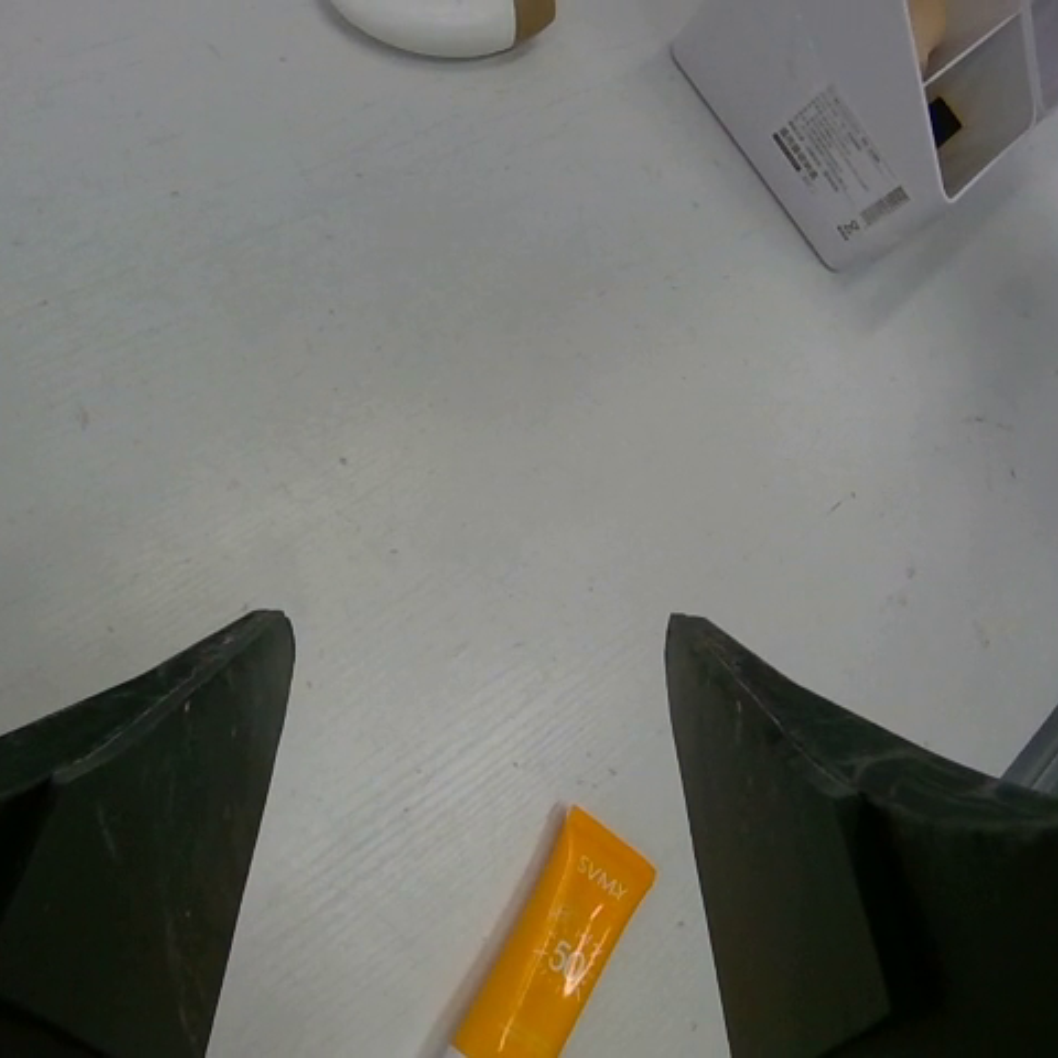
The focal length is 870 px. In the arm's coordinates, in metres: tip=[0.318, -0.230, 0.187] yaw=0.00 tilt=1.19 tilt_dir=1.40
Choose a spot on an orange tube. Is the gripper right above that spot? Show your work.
Orange tube: pixel (556, 957)
Spot straight below the gripper: (303, 705)
Gap right in the image ≈ 0.090 m
Gap up in the image ≈ -0.084 m
Image right, in the arm's axes = (cos(yaw), sin(yaw)) = (cos(0.00), sin(0.00)) = (1.000, 0.000)
Image up, in the arm's axes = (-sin(yaw), cos(yaw)) = (0.000, 1.000)
Move = gap right × image right + gap up × image up = 0.090 × (1.000, 0.000) + (-0.084) × (0.000, 1.000) = (0.090, -0.084) m
New position = tip + move = (0.318, -0.230) + (0.090, -0.084) = (0.408, -0.314) m
Distance to move = √(0.090² + (-0.084)²) = 0.123 m
Lined up (within 0.02 m)? 0.123 ≥ 0.02, so no
